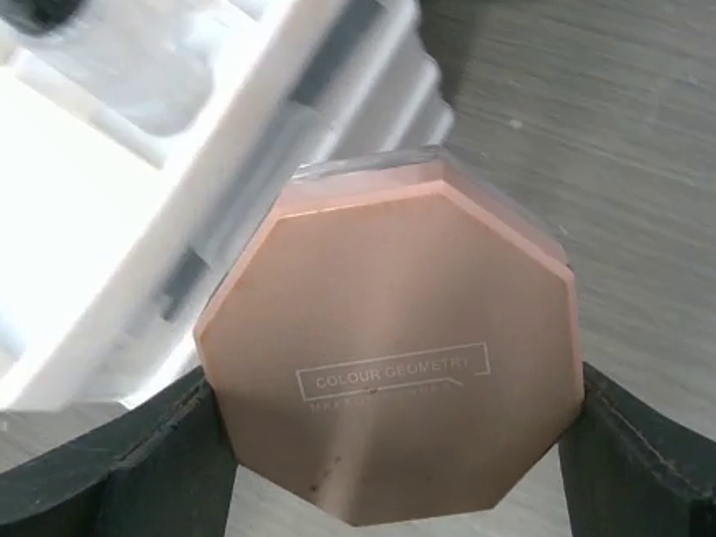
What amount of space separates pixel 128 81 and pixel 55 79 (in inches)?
1.34

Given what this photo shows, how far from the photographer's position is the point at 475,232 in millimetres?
107

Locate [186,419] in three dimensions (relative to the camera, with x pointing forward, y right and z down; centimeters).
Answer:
(11.0, -2.6, 2.3)

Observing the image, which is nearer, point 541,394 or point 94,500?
point 94,500

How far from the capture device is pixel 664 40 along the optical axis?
17.10 inches

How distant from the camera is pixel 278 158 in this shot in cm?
29.5

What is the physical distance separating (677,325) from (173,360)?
0.281 m

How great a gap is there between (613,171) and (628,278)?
2.64 inches

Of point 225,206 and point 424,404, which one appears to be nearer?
point 424,404

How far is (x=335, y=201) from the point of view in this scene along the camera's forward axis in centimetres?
10.8

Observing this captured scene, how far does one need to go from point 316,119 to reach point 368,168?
192 millimetres

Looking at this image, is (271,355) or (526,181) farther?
(526,181)

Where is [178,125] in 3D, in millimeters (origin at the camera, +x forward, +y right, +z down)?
(253, -62, -49)

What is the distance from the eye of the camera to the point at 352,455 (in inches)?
4.90

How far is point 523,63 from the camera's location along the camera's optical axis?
45.6 centimetres

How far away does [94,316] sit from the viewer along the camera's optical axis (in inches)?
9.88

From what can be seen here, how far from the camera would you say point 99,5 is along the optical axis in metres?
0.212

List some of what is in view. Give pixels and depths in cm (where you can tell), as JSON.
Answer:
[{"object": "dark-capped clear jar", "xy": [96, 17]}, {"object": "pink-brown octagonal compact", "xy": [391, 352], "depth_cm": 11.5}]
